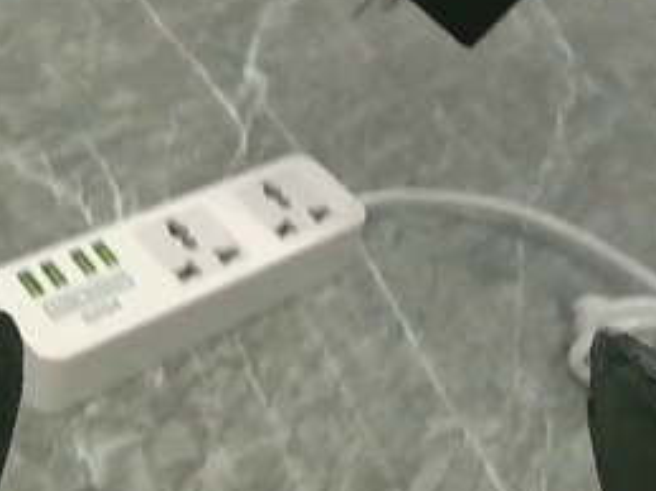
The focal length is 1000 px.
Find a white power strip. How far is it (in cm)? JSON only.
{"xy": [127, 294], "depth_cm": 36.5}
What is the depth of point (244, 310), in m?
0.403
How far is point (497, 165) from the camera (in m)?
0.531
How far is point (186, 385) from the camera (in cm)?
37.9
